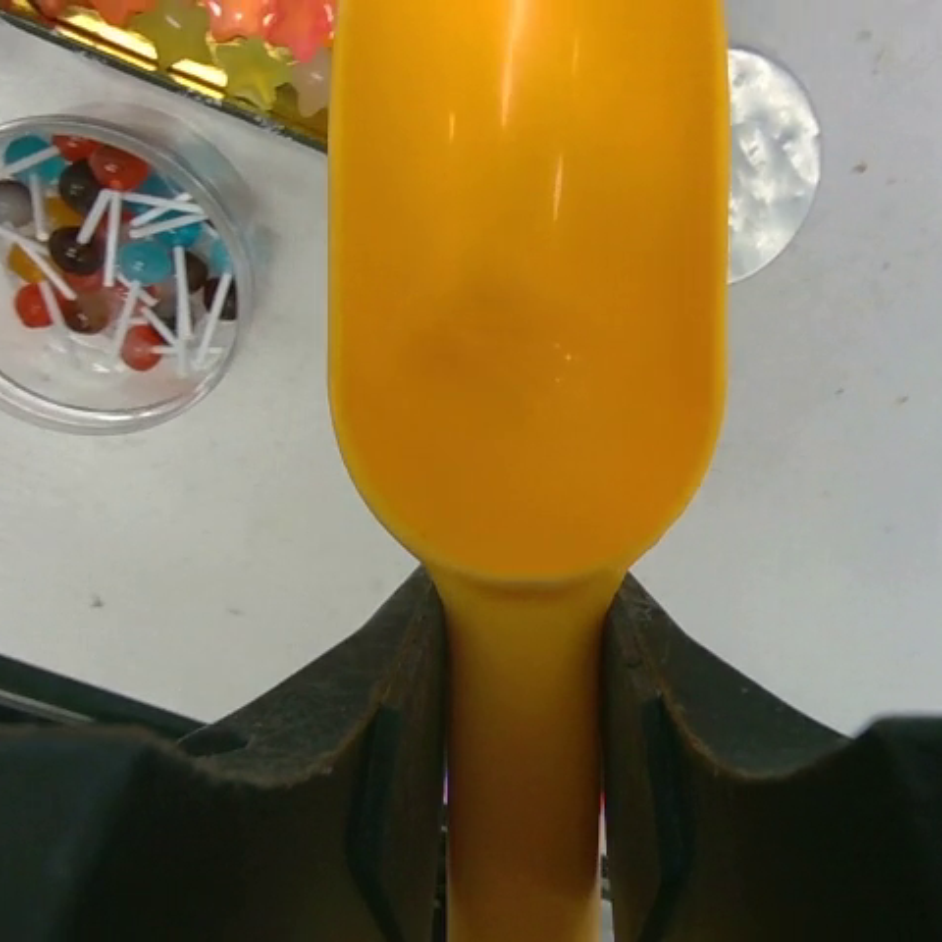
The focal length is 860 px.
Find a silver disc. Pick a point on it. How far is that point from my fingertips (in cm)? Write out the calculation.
Where the fingertips would meet: at (520, 575), depth ≈ 14.9 cm
Silver disc: at (772, 138), depth ≈ 29.7 cm
Ahead = object depth − fingertip depth = 29.7 − 14.9 = 14.8 cm
Right of the fingertips ≈ 8.5 cm
Down from the fingertips ≈ -13.4 cm
Straight-line distance = √(ahead² + right² + down²) = √(14.8² + 8.5² + (-13.4)²) = 21.7 cm
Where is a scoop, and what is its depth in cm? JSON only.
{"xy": [526, 295], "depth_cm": 11.3}
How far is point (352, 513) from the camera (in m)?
0.34
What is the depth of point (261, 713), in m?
0.08
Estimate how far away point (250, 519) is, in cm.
32.5
